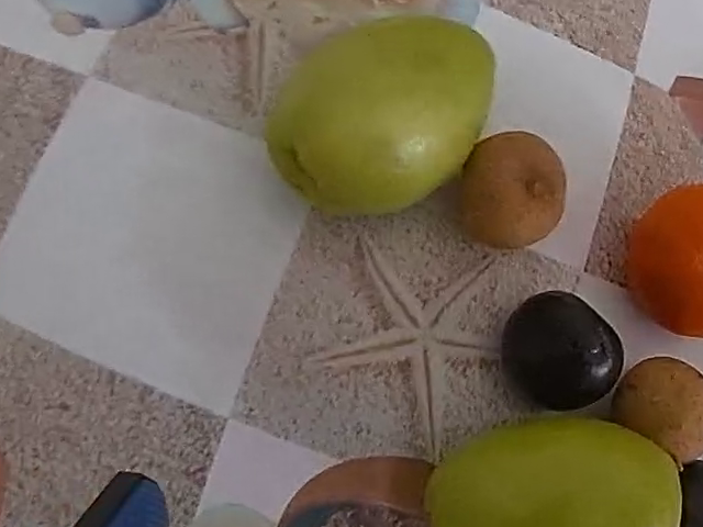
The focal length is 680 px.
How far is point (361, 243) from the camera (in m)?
0.15
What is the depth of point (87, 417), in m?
0.13
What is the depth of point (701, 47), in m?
0.19
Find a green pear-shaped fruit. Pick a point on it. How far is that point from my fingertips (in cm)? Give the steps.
Where the fingertips would meet: pixel (440, 456), depth ≈ 13.1 cm
Green pear-shaped fruit: pixel (377, 119), depth ≈ 12.4 cm
Forward = object depth − fingertip depth = 12.4 − 13.1 = -0.7 cm
Right of the fingertips ≈ -1.2 cm
Down from the fingertips ≈ -6.5 cm
Total distance = √(forward² + right² + down²) = √((-0.7)² + (-1.2)² + (-6.5)²) = 6.6 cm
